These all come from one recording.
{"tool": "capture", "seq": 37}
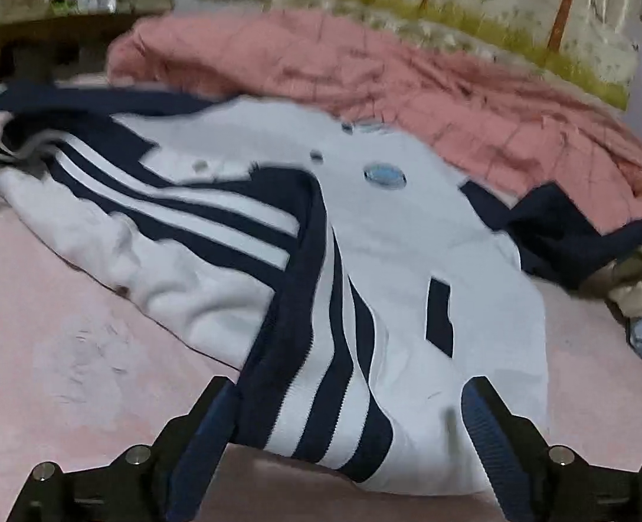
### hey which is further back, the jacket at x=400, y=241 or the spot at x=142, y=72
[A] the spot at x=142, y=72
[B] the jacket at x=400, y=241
[A] the spot at x=142, y=72

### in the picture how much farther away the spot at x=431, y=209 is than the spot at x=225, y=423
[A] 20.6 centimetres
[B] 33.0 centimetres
[B] 33.0 centimetres

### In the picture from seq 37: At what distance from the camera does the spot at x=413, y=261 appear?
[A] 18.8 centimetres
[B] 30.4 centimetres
[B] 30.4 centimetres

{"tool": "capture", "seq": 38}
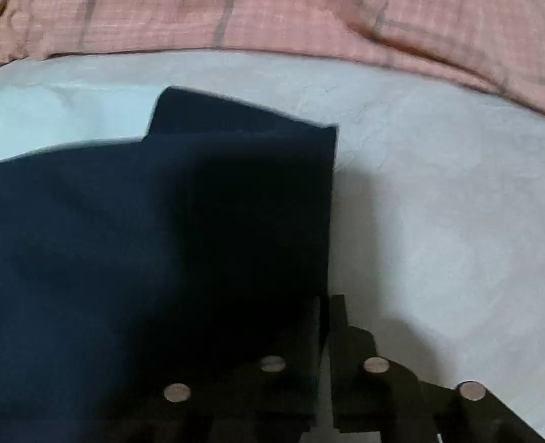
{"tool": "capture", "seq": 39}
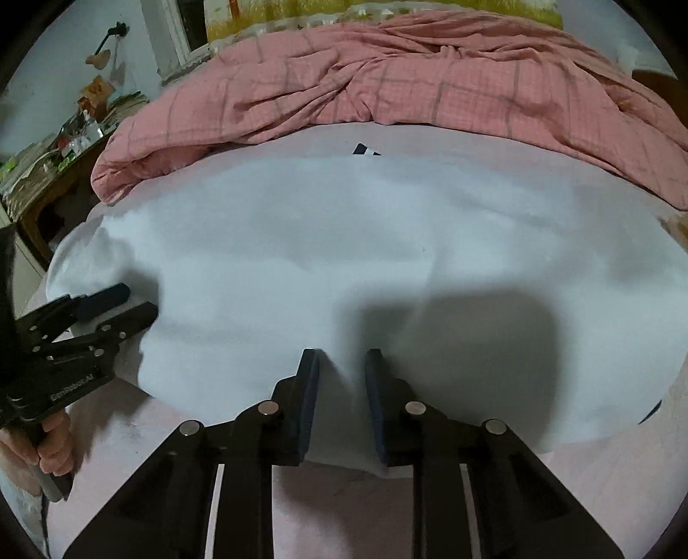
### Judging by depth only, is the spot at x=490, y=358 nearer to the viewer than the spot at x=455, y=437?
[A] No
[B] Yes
[A] No

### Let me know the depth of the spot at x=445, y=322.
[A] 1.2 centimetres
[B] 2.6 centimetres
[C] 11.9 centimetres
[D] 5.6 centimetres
[C] 11.9 centimetres

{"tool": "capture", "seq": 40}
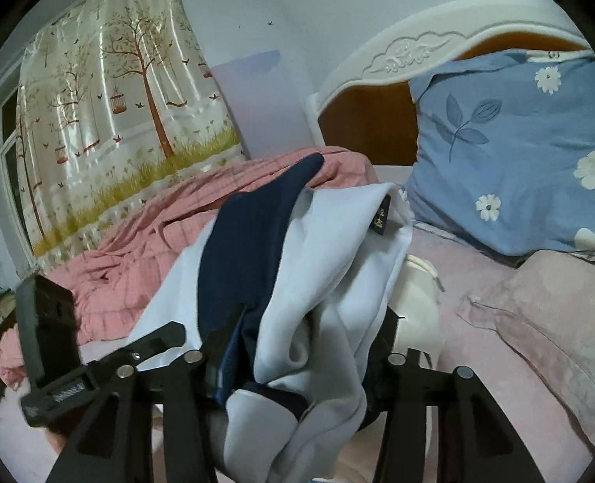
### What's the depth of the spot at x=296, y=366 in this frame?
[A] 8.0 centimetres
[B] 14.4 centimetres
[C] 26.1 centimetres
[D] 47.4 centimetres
[A] 8.0 centimetres

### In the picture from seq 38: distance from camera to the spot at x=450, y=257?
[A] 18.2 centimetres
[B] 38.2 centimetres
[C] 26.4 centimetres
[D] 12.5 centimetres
[D] 12.5 centimetres

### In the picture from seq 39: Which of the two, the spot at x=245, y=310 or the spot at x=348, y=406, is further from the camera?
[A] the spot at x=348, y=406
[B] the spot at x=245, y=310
[B] the spot at x=245, y=310

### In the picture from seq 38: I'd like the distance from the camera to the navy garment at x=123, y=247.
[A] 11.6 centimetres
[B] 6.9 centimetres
[A] 11.6 centimetres

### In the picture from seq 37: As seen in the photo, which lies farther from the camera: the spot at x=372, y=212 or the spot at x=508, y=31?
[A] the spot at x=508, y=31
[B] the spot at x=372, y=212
[A] the spot at x=508, y=31

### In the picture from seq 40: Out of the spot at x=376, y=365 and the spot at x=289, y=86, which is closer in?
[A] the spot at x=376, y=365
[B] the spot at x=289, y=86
[A] the spot at x=376, y=365

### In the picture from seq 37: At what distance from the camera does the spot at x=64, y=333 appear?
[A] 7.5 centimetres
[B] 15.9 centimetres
[B] 15.9 centimetres

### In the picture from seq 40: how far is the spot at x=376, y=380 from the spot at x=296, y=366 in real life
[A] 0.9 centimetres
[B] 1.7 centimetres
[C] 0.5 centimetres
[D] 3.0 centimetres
[D] 3.0 centimetres

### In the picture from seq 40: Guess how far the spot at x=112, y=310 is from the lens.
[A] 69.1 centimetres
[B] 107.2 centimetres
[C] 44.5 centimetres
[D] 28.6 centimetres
[C] 44.5 centimetres

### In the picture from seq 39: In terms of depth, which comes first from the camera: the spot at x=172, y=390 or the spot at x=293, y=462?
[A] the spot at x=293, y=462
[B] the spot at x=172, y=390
[A] the spot at x=293, y=462

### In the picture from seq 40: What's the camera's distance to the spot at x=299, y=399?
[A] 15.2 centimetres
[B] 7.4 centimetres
[B] 7.4 centimetres

